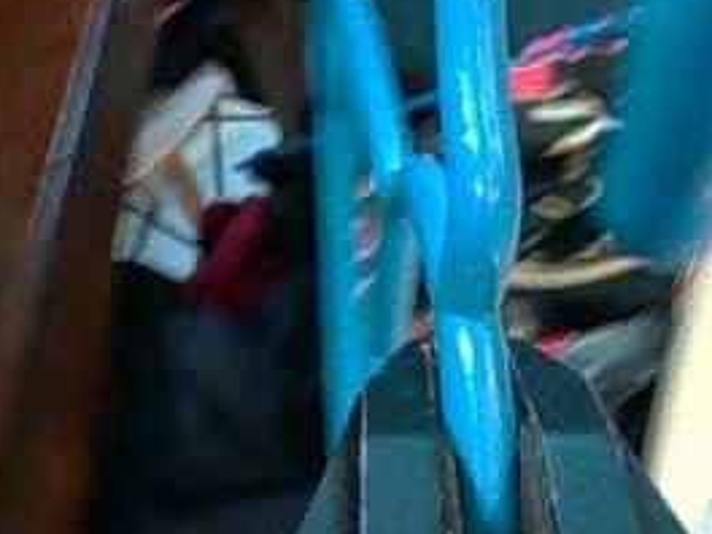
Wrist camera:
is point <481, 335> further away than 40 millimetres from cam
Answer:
Yes.
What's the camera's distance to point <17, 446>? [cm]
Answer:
25.8 centimetres.
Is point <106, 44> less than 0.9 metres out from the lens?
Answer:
Yes.
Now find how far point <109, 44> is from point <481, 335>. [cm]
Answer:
32.5 centimetres.
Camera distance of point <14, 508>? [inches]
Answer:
9.9 inches.
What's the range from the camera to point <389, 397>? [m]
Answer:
0.090 metres.
